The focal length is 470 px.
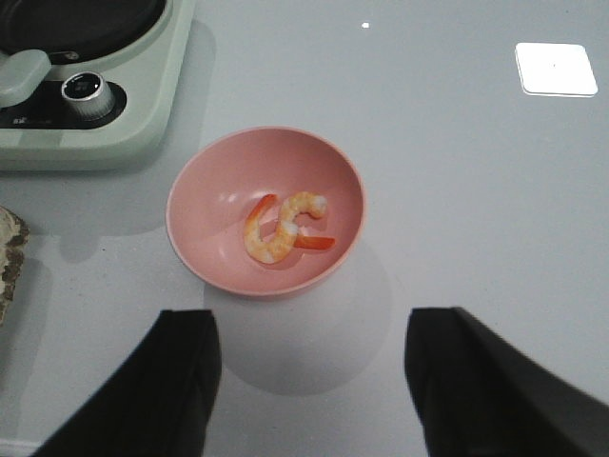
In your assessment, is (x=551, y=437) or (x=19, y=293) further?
(x=19, y=293)

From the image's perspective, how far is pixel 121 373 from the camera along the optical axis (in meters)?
0.089

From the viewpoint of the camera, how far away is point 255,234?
35.3 centimetres

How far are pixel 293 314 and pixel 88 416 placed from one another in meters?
0.264

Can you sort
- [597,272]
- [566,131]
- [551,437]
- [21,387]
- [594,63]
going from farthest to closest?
[594,63]
[566,131]
[597,272]
[21,387]
[551,437]

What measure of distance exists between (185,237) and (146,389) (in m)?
0.239

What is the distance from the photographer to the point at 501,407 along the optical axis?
0.267 feet

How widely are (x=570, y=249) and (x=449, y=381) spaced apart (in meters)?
0.320

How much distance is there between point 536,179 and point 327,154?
0.182 m

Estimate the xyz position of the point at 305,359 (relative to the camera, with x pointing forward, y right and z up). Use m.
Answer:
(0.321, 0.003, -0.097)

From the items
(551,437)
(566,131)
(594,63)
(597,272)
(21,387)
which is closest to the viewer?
(551,437)

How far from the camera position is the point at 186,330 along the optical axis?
0.338 ft

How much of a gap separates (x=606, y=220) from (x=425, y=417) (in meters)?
0.346

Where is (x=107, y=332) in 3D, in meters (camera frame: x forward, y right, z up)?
(0.334, -0.138, -0.082)

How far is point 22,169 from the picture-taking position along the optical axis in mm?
379

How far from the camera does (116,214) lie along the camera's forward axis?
1.266 feet

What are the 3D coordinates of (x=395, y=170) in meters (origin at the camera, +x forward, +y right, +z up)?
(0.400, 0.080, 0.040)

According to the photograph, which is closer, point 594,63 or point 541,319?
point 541,319

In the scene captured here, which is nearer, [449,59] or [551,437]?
[551,437]

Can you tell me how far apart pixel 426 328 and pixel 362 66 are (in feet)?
1.332

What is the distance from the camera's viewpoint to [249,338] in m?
0.330

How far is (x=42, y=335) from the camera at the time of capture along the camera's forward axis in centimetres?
33.4

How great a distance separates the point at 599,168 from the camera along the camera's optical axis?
1.294 feet
